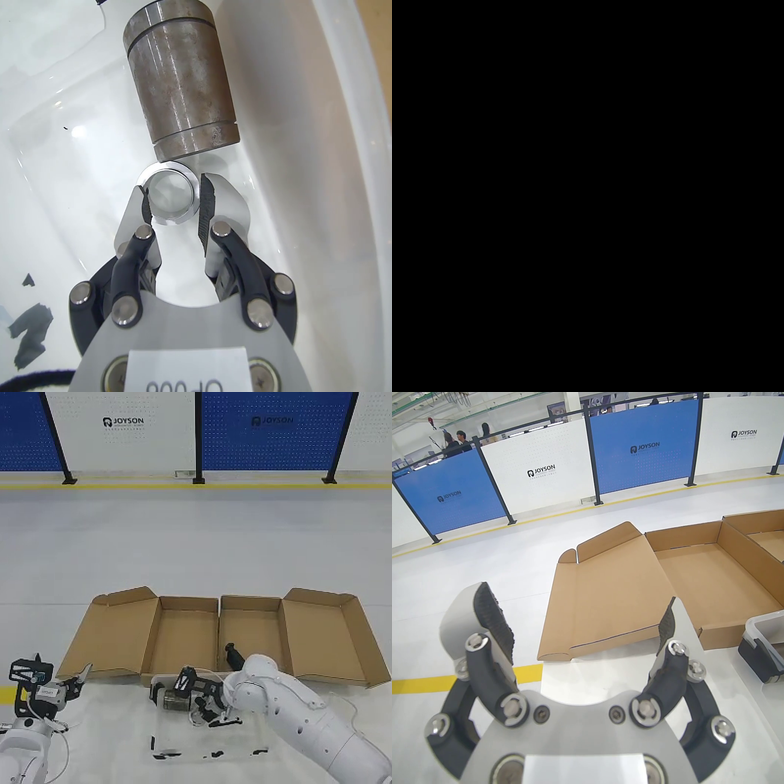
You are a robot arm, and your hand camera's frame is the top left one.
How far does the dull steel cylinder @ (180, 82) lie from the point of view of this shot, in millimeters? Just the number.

78

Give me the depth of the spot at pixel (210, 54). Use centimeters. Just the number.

8.0

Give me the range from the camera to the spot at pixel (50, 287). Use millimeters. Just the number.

171

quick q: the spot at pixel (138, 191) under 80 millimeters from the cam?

no

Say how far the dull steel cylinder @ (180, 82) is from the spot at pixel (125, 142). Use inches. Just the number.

2.8

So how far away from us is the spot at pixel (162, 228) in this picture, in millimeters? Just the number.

151

